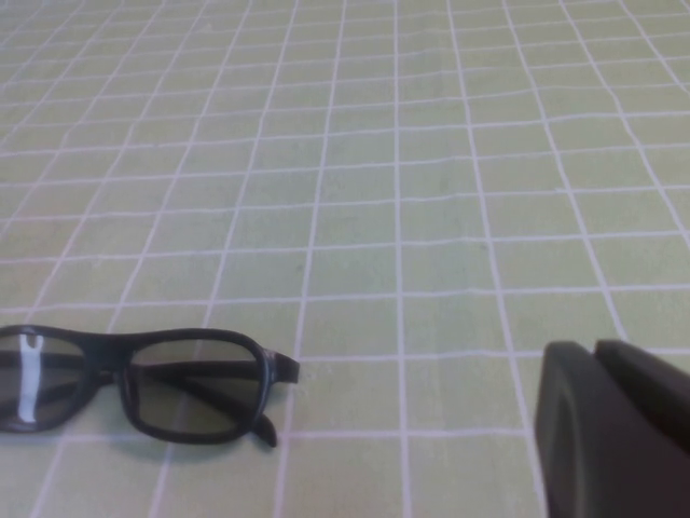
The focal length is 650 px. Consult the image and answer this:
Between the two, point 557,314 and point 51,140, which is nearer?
point 557,314

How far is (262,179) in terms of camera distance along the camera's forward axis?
476mm

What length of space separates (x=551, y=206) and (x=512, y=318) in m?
0.108

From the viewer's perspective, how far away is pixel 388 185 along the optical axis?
17.95 inches

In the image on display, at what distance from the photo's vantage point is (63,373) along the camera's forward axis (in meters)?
0.331

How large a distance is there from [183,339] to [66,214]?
0.187 metres

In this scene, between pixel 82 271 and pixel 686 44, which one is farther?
pixel 686 44

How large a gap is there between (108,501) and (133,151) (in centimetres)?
32.0

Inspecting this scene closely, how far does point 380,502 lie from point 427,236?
18.3 centimetres

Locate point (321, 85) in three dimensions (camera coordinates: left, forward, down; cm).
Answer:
(1.9, 59.2, -16.9)

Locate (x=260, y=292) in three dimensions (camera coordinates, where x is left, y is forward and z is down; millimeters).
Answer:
(48, 378, 12)

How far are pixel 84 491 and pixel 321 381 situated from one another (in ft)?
0.377

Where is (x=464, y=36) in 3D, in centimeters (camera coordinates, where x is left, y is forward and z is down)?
(-12.0, 65.2, -23.4)

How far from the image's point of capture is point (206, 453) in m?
0.296

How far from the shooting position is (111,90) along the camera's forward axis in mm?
621

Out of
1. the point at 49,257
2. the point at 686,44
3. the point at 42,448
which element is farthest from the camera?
the point at 686,44

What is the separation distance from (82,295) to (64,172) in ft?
0.525

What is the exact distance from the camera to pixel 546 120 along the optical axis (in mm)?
506

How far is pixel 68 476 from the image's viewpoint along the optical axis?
28.8 centimetres

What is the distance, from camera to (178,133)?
54.1cm

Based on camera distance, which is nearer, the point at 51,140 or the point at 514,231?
the point at 514,231

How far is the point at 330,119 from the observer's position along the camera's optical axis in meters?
0.541

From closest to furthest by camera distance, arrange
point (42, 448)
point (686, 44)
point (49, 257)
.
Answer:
point (42, 448)
point (49, 257)
point (686, 44)
